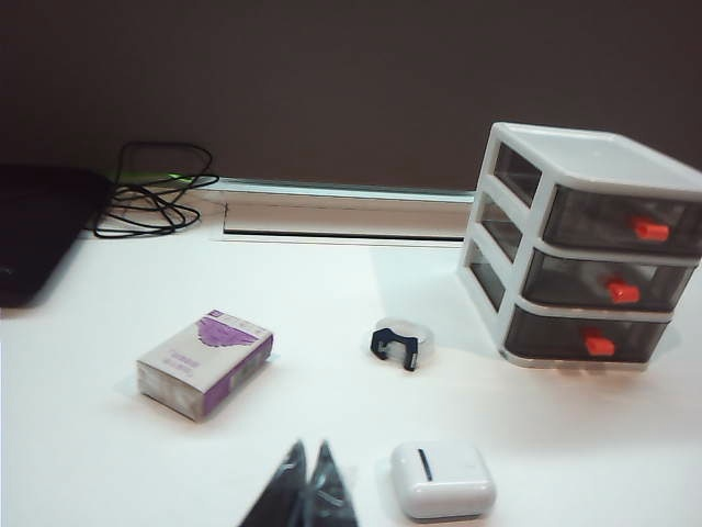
[request] Please report the distance between the lens and point (338, 461).
A) 6.2 inches
B) 11.8 inches
C) 3.3 inches
D) 22.2 inches
[reply] B
[request] Length of the straight line joining point (667, 456) and point (399, 414)?
A) 7.2 inches
B) 3.5 inches
C) 1.7 inches
[reply] A
[request] Determine the distance from point (338, 461) to point (183, 188).
A) 18.0 inches
B) 32.9 inches
[reply] A
[request] Looking at this photo, what's the depth of point (490, 68)?
A) 45.2 inches
B) 25.1 inches
[reply] B
[request] How much distance separates the camera from point (399, 414)?
A) 13.4 inches
B) 8.2 inches
[reply] A
[request] Give me the range from the camera to point (48, 396).
A) 2.8 inches
B) 26.3 inches
C) 12.4 inches
D) 5.8 inches
[reply] C
[request] What is the distance between the camera and point (475, 64)?
A) 11.8 inches
B) 24.8 inches
[reply] B
